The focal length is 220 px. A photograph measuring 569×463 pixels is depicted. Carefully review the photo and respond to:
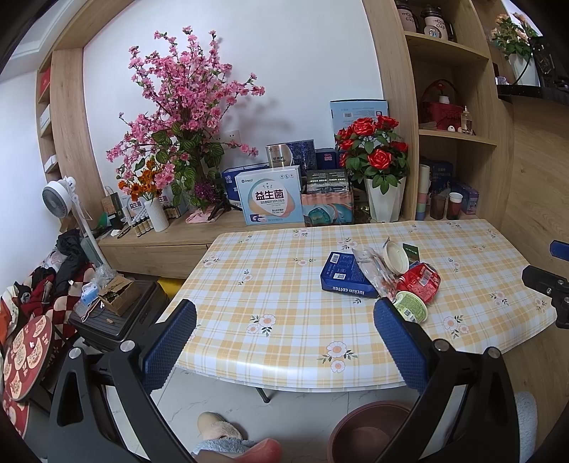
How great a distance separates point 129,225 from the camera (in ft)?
4.398

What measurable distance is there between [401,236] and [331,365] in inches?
20.38

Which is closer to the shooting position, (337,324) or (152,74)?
(337,324)

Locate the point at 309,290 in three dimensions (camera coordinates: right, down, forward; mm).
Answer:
(67, 136, 546)

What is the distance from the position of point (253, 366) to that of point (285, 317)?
0.463ft

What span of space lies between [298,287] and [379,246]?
0.300 meters

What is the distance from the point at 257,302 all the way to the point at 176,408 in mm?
719

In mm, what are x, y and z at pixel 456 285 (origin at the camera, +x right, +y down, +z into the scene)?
(461, 130, 434)

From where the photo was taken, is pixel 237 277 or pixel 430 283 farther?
pixel 237 277

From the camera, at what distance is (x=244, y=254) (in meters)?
0.740

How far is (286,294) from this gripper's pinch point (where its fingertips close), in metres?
0.428

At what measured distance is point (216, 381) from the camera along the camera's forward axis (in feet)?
2.578

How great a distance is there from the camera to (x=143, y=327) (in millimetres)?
832

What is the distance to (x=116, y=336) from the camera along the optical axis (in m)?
0.684

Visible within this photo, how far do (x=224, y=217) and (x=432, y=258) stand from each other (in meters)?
0.974

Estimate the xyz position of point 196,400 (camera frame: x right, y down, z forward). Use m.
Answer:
(-0.374, 0.707, 0.694)

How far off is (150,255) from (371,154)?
1222 mm

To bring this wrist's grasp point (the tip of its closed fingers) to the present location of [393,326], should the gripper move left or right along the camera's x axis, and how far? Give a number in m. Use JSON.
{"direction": "right", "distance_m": 0.052}

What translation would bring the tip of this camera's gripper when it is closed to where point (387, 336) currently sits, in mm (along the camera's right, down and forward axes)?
(52, 15, -38)

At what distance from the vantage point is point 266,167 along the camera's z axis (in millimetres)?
1031

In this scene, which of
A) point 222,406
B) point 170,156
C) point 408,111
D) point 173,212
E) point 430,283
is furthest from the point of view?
point 173,212

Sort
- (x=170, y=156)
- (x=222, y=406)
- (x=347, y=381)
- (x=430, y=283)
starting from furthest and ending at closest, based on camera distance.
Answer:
(x=170, y=156) > (x=222, y=406) > (x=430, y=283) > (x=347, y=381)

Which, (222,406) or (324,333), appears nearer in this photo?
(324,333)

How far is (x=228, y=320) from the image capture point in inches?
19.38

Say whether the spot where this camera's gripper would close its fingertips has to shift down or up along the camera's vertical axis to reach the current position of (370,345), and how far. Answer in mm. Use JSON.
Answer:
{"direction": "down", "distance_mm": 181}

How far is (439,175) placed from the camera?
87.6 centimetres

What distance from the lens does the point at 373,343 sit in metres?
0.374
